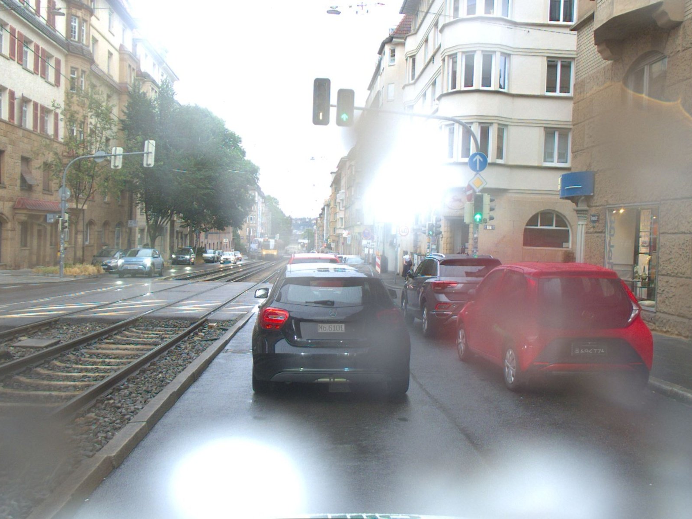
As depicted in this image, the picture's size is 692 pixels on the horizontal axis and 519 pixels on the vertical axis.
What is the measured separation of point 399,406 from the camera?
7.21m

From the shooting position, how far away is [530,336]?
7.94 m

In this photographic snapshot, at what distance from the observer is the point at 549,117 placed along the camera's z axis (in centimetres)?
3353

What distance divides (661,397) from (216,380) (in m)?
5.20

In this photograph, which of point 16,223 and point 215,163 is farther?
point 215,163

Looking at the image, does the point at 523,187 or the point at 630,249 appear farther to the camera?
the point at 523,187

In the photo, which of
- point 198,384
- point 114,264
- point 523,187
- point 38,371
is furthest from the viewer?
point 114,264

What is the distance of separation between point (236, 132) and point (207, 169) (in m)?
26.0

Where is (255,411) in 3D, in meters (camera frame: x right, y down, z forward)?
(-0.93, 1.49, 7.17)

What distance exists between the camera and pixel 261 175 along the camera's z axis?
78568mm

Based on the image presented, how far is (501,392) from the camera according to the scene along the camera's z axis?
8.18 metres

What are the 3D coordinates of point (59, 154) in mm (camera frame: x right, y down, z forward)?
(-15436, -5401, 37173)

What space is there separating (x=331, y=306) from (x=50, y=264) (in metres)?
40.3

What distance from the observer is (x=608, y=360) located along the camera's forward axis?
7948mm

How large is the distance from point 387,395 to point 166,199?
49.0 metres

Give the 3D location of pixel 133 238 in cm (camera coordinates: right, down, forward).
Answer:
(-2002, -188, 6538)

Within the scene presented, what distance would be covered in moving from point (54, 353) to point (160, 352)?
1555 mm

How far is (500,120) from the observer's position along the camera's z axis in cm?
3309

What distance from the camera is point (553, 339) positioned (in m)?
7.97

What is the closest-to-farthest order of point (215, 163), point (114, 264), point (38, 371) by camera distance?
point (38, 371), point (114, 264), point (215, 163)

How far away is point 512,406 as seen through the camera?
7.72 m

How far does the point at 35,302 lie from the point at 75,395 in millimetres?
11845

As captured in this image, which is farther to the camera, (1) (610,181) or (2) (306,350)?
(1) (610,181)
